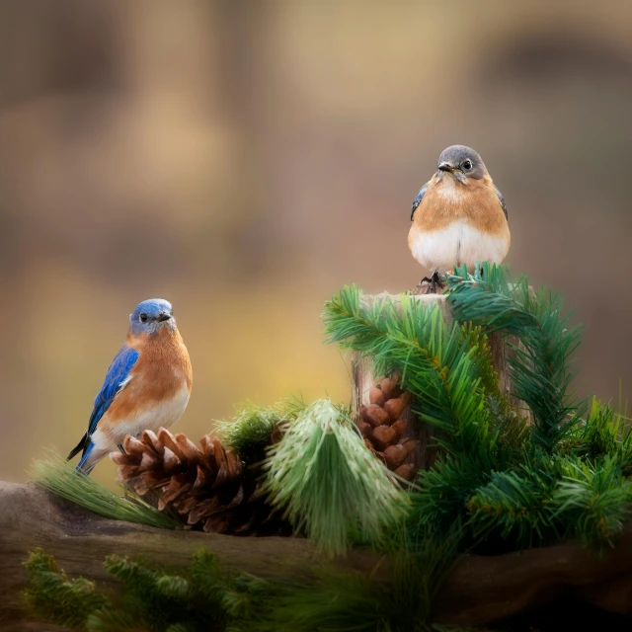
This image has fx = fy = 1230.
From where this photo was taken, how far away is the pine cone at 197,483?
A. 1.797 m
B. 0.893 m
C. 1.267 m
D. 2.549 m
B
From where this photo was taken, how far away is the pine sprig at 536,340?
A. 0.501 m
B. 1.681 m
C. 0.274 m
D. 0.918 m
D
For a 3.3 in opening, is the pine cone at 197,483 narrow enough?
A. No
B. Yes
B
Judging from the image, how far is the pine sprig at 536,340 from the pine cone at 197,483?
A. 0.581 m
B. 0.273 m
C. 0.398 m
B
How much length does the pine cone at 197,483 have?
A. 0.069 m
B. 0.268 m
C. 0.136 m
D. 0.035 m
C
